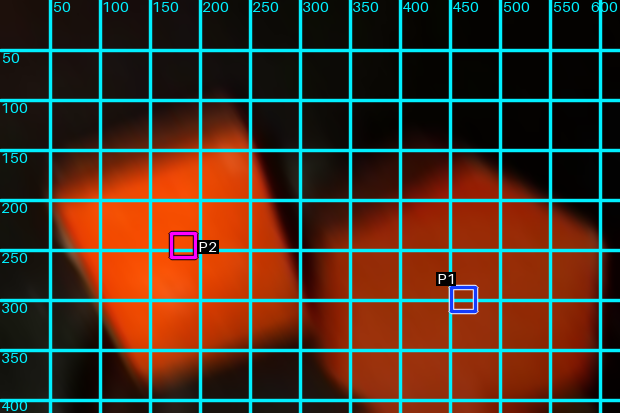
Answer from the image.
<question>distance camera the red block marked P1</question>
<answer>Its depth is about 132 millimetres.</answer>
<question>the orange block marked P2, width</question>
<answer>28 millimetres wide.</answer>
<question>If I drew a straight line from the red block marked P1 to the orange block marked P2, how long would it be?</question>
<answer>roughly 38 millimetres</answer>
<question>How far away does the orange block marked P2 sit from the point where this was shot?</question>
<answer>The orange block marked P2 sits about 135 millimetres away.</answer>
